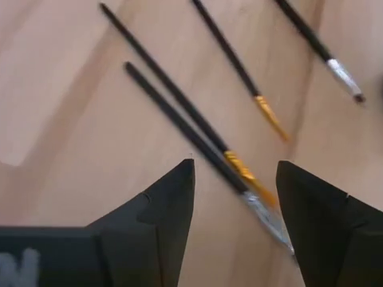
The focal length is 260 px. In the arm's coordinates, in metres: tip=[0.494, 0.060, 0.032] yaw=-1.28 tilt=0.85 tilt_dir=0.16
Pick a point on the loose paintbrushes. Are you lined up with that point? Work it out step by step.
Loose paintbrushes: at (178, 119)
Spot straight below the gripper: (225, 207)
Offset right in the image ~ -0.029 m
Offset up in the image ~ 0.048 m
Image right, in the arm's axes = (cos(yaw), sin(yaw)) = (cos(-1.28), sin(-1.28)) = (0.287, -0.958)
Image up, in the arm's axes = (-sin(yaw), cos(yaw)) = (0.958, 0.287)
Move = offset right * image right + offset up * image up = -0.029 * (0.287, -0.958) + 0.048 * (0.958, 0.287) = (0.038, 0.042) m
Goal = tip + move = (0.494, 0.060) + (0.038, 0.042) = (0.532, 0.102) m
Distance to move = sqrt(0.038**2 + 0.042**2) = 0.057 m
Lined up (within 0.02 m)? 0.057 >= 0.02, so no
